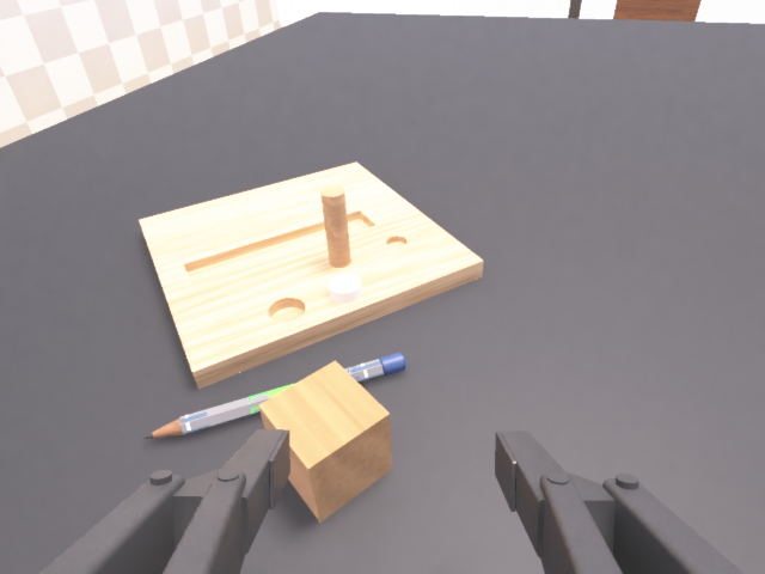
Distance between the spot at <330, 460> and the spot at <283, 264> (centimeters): 16.4 cm
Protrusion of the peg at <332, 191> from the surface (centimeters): 5.0 cm
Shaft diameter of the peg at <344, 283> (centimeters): 1.8 cm
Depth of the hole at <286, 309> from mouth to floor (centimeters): 0.7 cm
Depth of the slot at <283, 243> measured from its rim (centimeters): 0.7 cm
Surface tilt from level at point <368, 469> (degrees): 90°
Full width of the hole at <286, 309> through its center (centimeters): 2.1 cm
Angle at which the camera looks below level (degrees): 38°
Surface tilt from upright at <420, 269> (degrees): 90°
